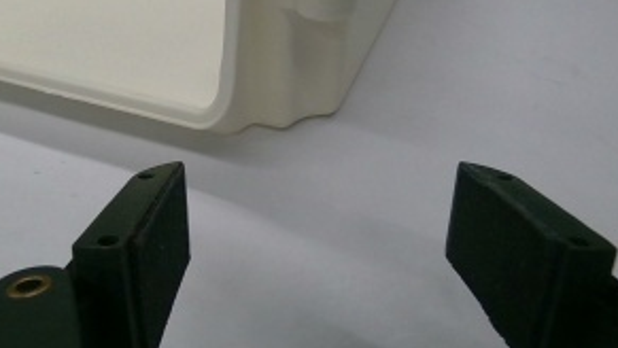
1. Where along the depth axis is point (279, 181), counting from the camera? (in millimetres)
166 mm or so.
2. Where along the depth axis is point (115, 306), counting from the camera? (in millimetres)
68 mm or so.
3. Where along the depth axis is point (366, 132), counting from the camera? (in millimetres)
186 mm or so.
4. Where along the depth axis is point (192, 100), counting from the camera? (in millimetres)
199 mm or so.
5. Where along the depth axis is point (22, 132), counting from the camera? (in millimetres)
186 mm or so.
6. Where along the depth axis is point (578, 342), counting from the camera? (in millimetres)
74 mm or so.
